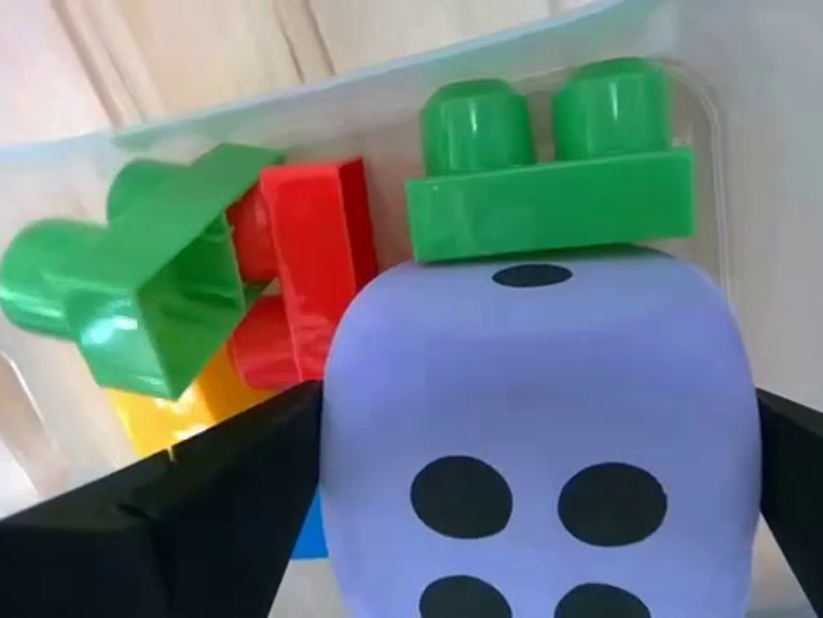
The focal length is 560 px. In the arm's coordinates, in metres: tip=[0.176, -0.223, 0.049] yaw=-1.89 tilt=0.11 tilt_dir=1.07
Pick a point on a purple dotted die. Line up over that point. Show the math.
Purple dotted die: pixel (540, 430)
Where the gripper would land: (535, 406)
Gap right in the picture ≈ 0.001 m
Gap up in the picture ≈ 0.007 m (measured parallel to the ground, though from here the point appears below the landing spot)
Picture right, in the arm's axes = (cos(yaw), sin(yaw)) = (cos(-1.89), sin(-1.89)) = (-0.314, -0.949)
Picture up, in the arm's axes = (-sin(yaw), cos(yaw)) = (0.949, -0.314)
Move = gap right × picture right + gap up × picture up = 0.001 × (-0.314, -0.949) + 0.007 × (0.949, -0.314) = (0.006, -0.003) m
Target = tip + move = (0.176, -0.223) + (0.006, -0.003) = (0.182, -0.226) m
Length of the move = √(0.006² + (-0.003)²) = 0.007 m
Lined up to begin with (within 0.02 m)? 0.007 < 0.02, so yes
